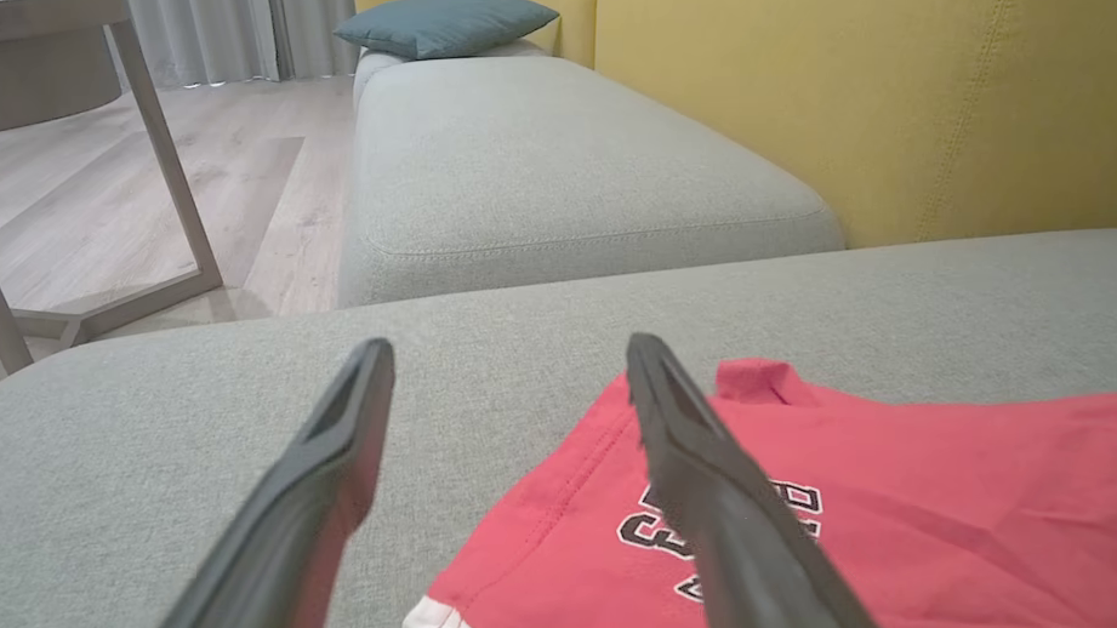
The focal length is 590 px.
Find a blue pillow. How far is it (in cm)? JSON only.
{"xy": [445, 22], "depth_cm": 156.6}
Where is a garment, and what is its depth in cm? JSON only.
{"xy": [945, 521], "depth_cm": 17.7}
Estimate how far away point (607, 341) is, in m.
0.36
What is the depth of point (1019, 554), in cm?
16.5
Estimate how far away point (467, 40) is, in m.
1.57
